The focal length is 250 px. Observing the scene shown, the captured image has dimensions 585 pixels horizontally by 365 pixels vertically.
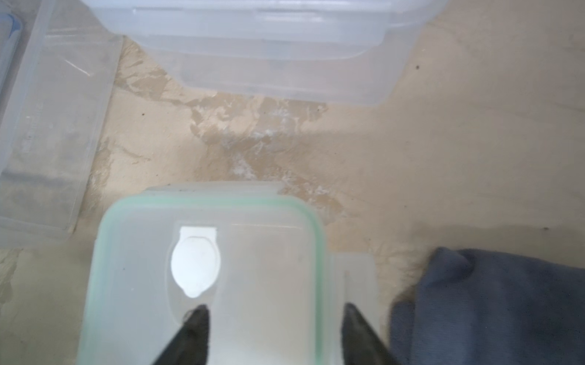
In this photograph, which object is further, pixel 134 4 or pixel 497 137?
pixel 497 137

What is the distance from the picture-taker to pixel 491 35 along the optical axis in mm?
235

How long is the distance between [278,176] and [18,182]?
21.9cm

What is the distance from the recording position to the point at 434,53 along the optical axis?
238 mm

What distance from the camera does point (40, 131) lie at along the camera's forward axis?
203 millimetres

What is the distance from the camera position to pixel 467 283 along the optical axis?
175 millimetres

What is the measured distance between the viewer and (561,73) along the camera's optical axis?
220 millimetres

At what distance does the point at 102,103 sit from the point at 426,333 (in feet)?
1.167

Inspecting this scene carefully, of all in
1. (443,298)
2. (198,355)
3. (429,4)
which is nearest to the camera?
(198,355)

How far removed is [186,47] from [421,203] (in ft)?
0.692

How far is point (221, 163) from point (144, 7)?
131 millimetres

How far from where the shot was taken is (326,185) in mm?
226

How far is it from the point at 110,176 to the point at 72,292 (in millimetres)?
116

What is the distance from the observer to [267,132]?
245 mm

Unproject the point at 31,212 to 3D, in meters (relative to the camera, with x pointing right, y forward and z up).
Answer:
(-0.233, 0.206, -0.025)

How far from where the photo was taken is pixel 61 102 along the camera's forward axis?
0.219 m

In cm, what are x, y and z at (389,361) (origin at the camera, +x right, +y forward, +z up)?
(2.6, 7.1, -4.6)

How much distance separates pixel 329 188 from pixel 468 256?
11.0cm

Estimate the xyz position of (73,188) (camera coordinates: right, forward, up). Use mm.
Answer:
(-225, 240, -6)

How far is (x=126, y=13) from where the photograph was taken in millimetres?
148

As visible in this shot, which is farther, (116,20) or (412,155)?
(412,155)

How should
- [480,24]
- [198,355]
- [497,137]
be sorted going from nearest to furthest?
[198,355]
[497,137]
[480,24]

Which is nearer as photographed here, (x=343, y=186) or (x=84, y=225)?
(x=343, y=186)
